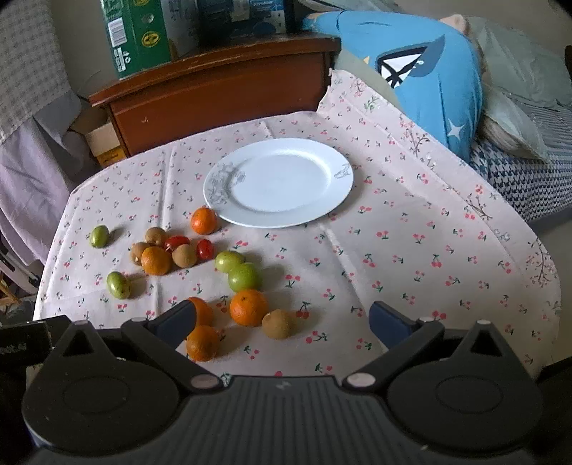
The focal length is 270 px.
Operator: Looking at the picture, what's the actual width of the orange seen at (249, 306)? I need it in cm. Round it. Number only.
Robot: 3
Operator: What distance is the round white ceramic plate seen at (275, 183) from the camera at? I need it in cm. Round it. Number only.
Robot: 36
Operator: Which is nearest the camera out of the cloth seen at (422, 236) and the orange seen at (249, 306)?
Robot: orange
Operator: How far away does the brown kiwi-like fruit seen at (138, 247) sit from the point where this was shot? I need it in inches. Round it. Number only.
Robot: 11
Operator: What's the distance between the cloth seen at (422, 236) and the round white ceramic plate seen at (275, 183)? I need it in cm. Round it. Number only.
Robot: 20
